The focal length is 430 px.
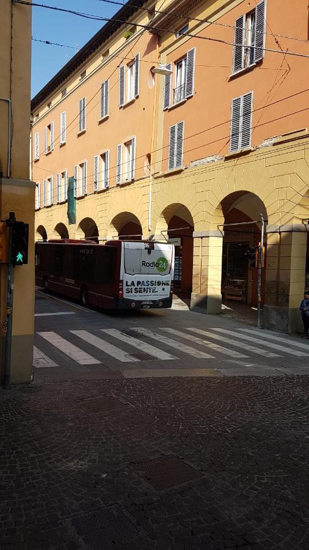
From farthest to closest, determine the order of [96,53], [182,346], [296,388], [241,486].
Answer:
[96,53]
[182,346]
[296,388]
[241,486]

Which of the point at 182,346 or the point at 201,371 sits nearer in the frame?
the point at 201,371

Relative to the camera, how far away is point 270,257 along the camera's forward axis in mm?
15102

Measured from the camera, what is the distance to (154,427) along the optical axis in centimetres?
618

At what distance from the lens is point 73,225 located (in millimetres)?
31266

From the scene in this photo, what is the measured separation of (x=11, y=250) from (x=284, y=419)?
539 cm

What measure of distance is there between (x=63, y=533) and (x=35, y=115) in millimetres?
41486

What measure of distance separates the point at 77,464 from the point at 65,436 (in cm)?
82

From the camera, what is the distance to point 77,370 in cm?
924

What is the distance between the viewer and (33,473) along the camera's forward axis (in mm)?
4805

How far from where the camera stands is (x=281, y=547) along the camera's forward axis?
11.9 feet

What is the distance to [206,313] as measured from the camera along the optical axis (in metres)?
18.3

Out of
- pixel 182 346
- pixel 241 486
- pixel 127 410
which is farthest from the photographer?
pixel 182 346

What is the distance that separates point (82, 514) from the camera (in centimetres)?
404

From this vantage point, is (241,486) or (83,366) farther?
(83,366)

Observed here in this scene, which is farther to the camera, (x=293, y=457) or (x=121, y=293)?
(x=121, y=293)

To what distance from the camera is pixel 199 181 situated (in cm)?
1850

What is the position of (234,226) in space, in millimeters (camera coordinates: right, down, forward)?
(4180, -2527, 22234)

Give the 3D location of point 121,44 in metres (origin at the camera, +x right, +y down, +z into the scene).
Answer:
(-1.90, -13.12, 24.38)

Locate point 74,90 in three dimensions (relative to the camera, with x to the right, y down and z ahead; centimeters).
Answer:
(-572, -1312, 3044)

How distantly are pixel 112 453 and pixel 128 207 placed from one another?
63.8ft

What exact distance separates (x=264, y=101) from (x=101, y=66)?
1495 cm

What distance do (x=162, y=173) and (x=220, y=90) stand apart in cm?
493
